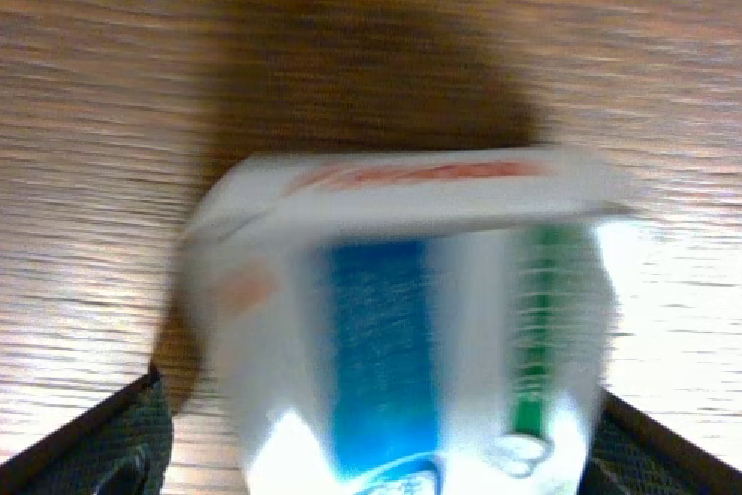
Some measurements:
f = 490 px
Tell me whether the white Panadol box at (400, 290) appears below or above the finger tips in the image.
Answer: above
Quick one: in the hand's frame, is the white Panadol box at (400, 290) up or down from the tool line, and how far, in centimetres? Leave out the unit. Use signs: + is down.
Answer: -3.8
